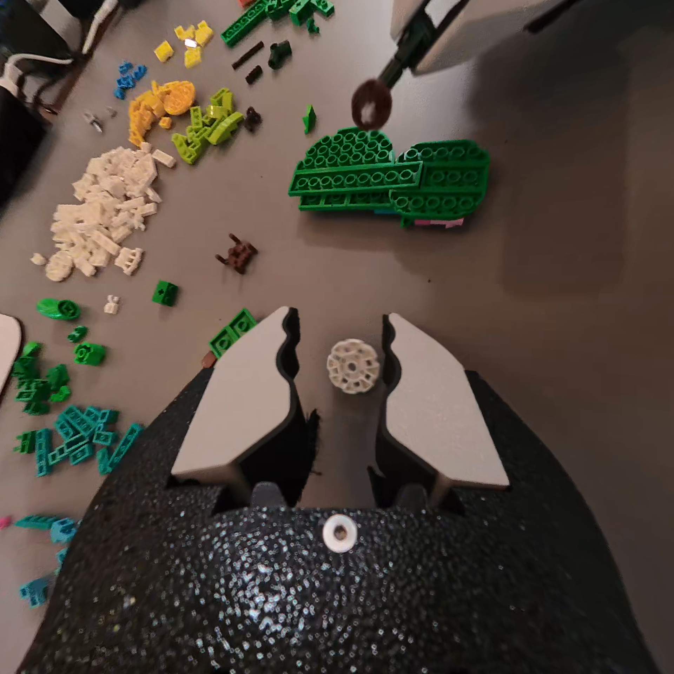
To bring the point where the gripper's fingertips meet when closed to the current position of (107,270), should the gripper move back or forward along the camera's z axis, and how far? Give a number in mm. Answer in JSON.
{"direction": "forward", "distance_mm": 89}

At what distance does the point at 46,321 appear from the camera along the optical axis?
0.239m

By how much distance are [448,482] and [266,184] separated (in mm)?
215

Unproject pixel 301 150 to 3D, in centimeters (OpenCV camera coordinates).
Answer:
(-2.5, -13.3, 20.1)

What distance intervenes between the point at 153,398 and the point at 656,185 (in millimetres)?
301

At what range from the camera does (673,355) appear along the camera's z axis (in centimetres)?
11.8

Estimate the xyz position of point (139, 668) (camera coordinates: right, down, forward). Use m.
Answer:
(-0.025, 0.042, 0.036)

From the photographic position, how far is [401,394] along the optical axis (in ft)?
0.272

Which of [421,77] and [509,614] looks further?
[421,77]

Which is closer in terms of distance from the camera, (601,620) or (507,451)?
(601,620)

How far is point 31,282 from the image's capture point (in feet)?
0.844

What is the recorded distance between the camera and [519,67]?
0.167 m

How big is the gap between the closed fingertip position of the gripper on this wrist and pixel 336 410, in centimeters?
5.1

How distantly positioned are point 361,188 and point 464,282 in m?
0.077

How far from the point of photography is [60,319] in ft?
0.735

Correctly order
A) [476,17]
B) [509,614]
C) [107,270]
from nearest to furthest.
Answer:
[509,614] < [476,17] < [107,270]

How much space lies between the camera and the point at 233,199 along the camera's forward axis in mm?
210

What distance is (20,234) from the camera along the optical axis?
0.280 metres

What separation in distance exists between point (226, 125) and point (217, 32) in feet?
0.420

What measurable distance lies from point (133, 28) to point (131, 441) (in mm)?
431

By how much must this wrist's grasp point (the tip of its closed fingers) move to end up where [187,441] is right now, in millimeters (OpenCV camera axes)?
(-37, 35, -75)

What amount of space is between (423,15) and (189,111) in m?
0.229

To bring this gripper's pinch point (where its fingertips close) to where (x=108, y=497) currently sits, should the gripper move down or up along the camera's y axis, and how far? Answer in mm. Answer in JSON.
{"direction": "down", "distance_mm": 43}

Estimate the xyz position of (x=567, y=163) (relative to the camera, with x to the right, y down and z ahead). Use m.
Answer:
(0.120, -0.090, 0.147)

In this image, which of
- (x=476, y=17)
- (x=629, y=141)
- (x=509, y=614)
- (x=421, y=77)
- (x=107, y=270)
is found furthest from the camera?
(x=107, y=270)

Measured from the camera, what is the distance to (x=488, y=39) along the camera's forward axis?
10.8cm

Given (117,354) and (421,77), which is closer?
(421,77)
